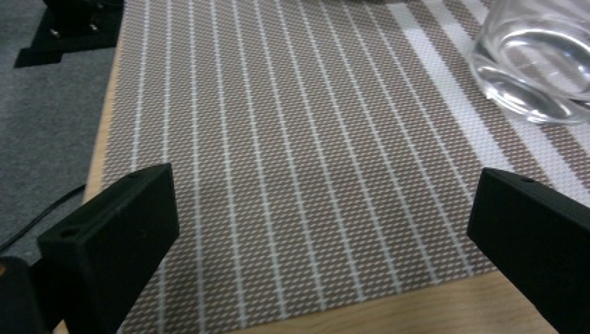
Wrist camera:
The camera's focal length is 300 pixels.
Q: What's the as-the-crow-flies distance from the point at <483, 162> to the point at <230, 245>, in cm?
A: 10.6 centimetres
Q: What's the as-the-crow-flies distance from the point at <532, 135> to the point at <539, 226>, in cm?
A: 8.3 centimetres
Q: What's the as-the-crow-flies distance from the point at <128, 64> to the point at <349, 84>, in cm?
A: 11.6 centimetres
